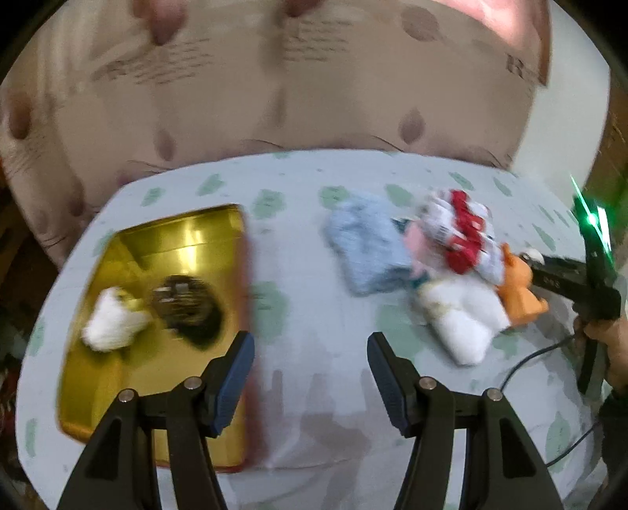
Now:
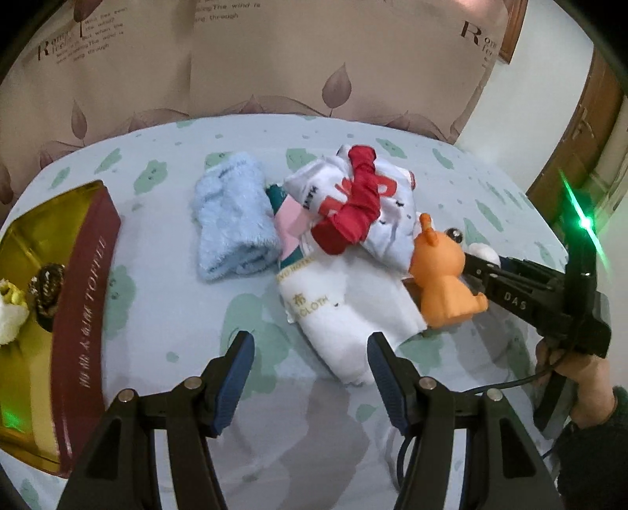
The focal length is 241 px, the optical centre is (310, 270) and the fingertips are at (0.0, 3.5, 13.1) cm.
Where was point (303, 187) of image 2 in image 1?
[434, 226]
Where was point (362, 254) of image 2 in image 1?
[473, 273]
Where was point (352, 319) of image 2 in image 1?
[468, 319]
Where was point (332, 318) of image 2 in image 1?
[455, 319]
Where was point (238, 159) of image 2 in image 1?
[369, 198]
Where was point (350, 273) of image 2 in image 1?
[466, 287]
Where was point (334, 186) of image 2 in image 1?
[453, 226]
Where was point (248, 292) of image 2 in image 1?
[387, 303]
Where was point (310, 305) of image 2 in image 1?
[443, 310]
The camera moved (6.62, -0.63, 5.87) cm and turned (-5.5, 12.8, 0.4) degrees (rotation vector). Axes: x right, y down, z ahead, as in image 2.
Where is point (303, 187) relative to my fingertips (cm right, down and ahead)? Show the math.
Same point in image 1: (434, 226)
Lens distortion: too large to triangulate
Depth ~ 13.2 cm
Right of the camera ~ -0.4 cm
Down from the camera ~ -4.7 cm
Offset = (right, down, depth) - fingertips = (-0.4, -4.7, 13.2) - (0.0, 3.5, 13.1) = (-0.4, -8.2, 0.1) cm
If I closed now, would that point be between the fingertips? no
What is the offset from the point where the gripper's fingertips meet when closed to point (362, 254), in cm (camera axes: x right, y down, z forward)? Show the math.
Same point in image 1: (473, 273)
Lens distortion: too large to triangulate
Depth ~ 13.7 cm
Right of the camera = (x - centre x) * depth / focal length = (362 - 310) * 13.7 / 241 = 3.0 cm
Down from the camera = (y - centre y) * depth / focal length = (254 - 270) * 13.7 / 241 = -0.9 cm
Offset = (right, down, depth) - fingertips = (3.0, -0.9, 13.7) - (0.0, 3.5, 13.1) = (3.0, -4.4, 0.6) cm
If I closed now, would that point be between the fingertips? no
